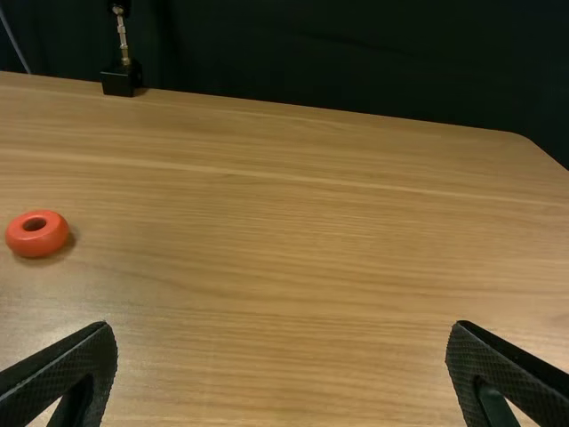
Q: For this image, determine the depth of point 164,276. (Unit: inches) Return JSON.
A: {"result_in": 11.0}
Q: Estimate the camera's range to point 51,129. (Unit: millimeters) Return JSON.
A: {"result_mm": 436}
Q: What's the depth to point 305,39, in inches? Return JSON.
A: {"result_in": 24.1}
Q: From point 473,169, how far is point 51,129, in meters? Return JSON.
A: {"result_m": 0.575}
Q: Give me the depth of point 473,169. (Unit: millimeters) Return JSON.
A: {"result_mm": 492}
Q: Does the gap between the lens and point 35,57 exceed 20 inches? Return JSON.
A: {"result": true}
